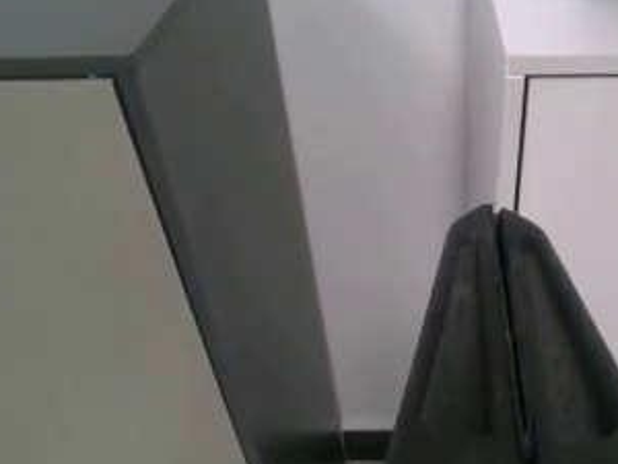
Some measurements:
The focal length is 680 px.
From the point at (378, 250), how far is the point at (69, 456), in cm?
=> ~28.0 cm
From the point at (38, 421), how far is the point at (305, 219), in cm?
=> ~25.0 cm
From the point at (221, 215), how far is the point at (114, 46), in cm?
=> ~11.6 cm
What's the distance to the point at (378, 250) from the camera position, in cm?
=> ~58.8 cm
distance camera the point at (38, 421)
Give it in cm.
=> ~41.9 cm
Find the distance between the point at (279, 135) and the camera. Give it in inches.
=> ~19.2 in
